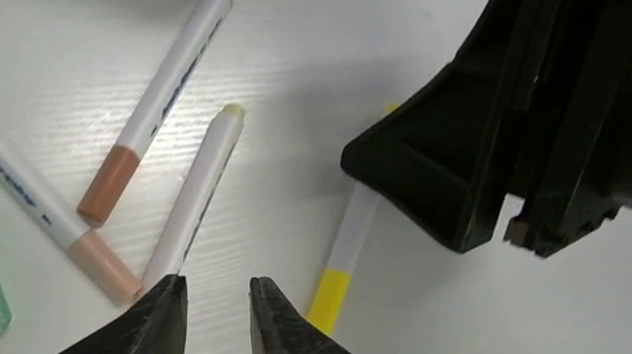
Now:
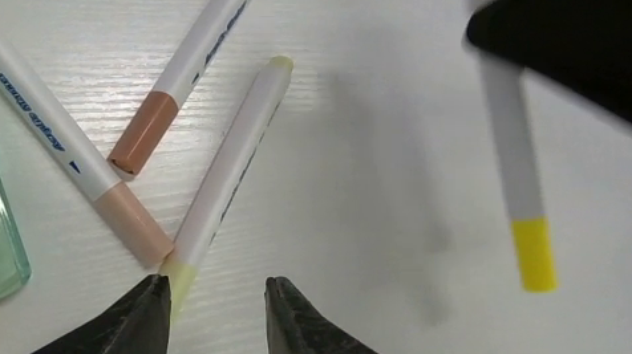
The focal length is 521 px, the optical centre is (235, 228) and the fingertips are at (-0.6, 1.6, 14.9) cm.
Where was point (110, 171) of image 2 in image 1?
[79, 221]
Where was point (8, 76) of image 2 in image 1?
out of view
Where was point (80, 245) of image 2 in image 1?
[54, 290]
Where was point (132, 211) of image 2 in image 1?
[101, 255]
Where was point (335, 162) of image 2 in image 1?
[288, 197]
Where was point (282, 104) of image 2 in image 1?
[236, 148]
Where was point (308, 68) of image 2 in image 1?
[258, 112]
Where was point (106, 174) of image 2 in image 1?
[76, 224]
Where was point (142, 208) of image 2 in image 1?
[110, 252]
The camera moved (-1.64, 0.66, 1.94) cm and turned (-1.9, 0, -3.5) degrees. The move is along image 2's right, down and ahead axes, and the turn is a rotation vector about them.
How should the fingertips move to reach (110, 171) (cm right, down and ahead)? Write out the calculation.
Match in image 1: (79, 221)
Lens distortion: small
Corrected for the turn = (79, 221) rotated by (1.9, 0, 3.5) degrees = (80, 194)
Shift in x = 80 - 110 = -30 px
Pixels from centre = 80 - 235 = -155 px
Depth = (focal length * move right - pixels from centre * move ahead) / shift = (521 * (-1.64) - (-155) * 1.94) / (-30) = (-854.44 - (-300.7)) / (-30) = -553.74 / (-30) = 18.5 cm
Right of the camera = (x - centre x) * depth / focal length = (110 - 235) * 18.5 / 521 = -4.4 cm
Down from the camera = (y - centre y) * depth / focal length = (171 - 228) * 18.5 / 521 = -2.0 cm
From the fingertips = (right, down, depth) - fingertips = (-4.4, -2.0, 18.5) - (-0.6, 1.6, 14.9) = (-3.8, -3.6, 3.6) cm
If I closed now, would that point be between the fingertips? no
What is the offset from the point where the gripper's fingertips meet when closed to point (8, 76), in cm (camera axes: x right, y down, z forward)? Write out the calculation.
Match in image 1: out of view, so can't triangulate
Estimated depth ~ 17.0 cm
Right of the camera = (x - centre x) * depth / focal length = (8 - 235) * 17.0 / 521 = -7.4 cm
Down from the camera = (y - centre y) * depth / focal length = (76 - 228) * 17.0 / 521 = -5.0 cm
From the fingertips = (right, down, depth) - fingertips = (-7.4, -5.0, 17.0) - (-0.6, 1.6, 14.9) = (-6.8, -6.6, 2.1) cm
If I closed now, would that point be between the fingertips? no
